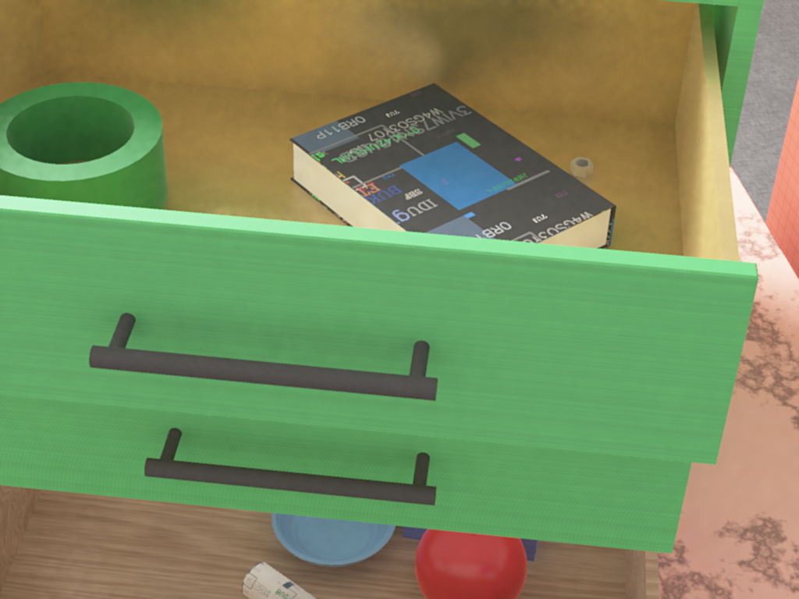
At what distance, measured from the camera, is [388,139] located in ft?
3.047

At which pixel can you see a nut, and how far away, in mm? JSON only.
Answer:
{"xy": [581, 167], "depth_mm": 953}

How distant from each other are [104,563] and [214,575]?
79 millimetres

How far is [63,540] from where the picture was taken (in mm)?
1074

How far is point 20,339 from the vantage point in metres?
0.758

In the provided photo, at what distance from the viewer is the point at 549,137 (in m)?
0.992

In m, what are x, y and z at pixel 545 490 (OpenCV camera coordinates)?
(0.086, 0.113, 0.876)

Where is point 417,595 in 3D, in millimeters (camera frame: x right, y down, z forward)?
(13, 208, 1044)

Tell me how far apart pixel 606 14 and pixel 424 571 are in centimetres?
38.7

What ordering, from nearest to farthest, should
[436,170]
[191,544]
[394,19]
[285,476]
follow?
[285,476] < [436,170] < [394,19] < [191,544]

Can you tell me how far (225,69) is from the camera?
3.350 ft

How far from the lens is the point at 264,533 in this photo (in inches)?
42.70

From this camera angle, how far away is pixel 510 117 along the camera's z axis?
39.76 inches

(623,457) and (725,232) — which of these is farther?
(623,457)

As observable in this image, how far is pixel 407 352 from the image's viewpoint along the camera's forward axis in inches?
28.95

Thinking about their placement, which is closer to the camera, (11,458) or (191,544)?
(11,458)

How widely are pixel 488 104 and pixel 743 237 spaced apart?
0.485 metres

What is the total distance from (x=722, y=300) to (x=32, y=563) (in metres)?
0.579
